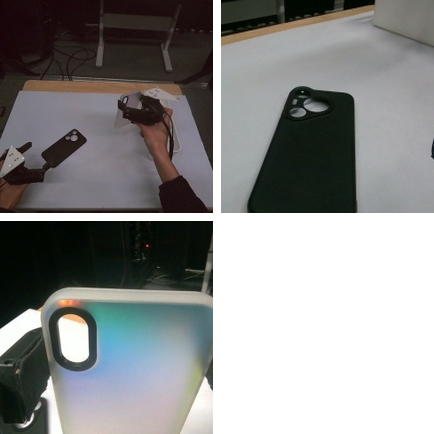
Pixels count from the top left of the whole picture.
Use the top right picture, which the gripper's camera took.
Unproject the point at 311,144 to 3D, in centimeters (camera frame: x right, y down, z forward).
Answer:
(-1.5, 3.4, 20.8)

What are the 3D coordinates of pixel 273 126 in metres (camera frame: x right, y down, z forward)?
(-0.057, 0.021, 0.238)

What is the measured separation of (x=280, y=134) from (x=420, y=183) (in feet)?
0.417

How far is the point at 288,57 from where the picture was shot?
37.1 cm

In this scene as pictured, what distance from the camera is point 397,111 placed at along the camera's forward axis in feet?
0.896

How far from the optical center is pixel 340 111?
0.249 meters

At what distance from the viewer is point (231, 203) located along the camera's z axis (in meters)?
0.168

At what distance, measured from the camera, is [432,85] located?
0.325 m

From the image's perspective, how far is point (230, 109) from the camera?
0.832ft

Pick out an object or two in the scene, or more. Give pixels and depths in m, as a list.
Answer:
- case (308, 160): 0.193 m

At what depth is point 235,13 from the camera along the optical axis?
1.617 meters

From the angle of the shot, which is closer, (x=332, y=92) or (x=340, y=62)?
(x=332, y=92)

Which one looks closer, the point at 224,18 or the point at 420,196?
the point at 420,196

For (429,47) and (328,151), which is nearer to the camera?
(328,151)

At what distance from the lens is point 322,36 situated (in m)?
0.453

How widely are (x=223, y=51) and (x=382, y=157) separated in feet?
1.027

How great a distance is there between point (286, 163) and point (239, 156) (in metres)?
0.049

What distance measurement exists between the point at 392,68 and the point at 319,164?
222 mm
